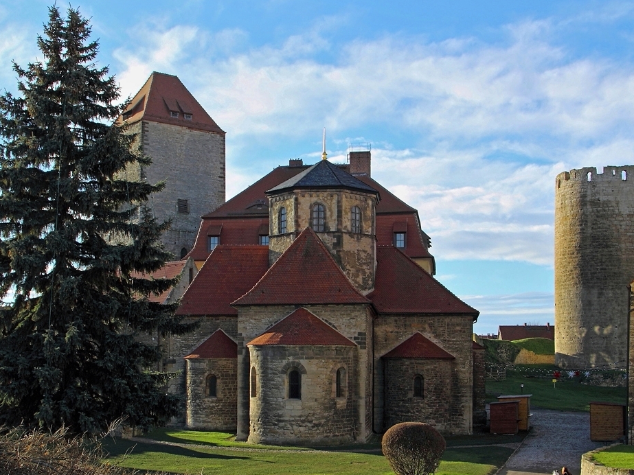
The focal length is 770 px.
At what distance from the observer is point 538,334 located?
2798 inches

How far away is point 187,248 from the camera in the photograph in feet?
161

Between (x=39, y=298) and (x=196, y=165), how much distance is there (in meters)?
32.5

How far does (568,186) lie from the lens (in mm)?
48074

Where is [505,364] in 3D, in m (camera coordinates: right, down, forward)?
(12.75, 8.60, 51.91)

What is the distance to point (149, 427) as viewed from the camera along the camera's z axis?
59.9ft

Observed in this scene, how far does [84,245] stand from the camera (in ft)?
61.4

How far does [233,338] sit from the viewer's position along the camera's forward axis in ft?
99.4

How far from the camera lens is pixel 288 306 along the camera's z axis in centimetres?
2706

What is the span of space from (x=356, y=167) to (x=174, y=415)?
107 feet

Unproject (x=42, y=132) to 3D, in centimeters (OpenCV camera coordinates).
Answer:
(-663, -253, 1870)

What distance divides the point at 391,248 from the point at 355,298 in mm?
5854

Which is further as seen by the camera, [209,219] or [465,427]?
[209,219]

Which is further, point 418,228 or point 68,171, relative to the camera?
point 418,228

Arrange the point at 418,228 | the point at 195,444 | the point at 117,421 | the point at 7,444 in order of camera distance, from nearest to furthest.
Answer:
the point at 7,444, the point at 117,421, the point at 195,444, the point at 418,228

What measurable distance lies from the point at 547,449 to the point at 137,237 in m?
15.0

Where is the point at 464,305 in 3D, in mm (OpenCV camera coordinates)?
(5596, 2590, 29183)

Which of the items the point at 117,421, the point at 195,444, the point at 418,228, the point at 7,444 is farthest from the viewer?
the point at 418,228

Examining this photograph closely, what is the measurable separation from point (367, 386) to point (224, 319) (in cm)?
675

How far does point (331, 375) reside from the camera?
25.6 metres

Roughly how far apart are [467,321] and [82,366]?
15564 millimetres

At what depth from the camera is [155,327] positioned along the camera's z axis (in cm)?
1909

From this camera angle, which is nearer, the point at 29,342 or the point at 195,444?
the point at 29,342
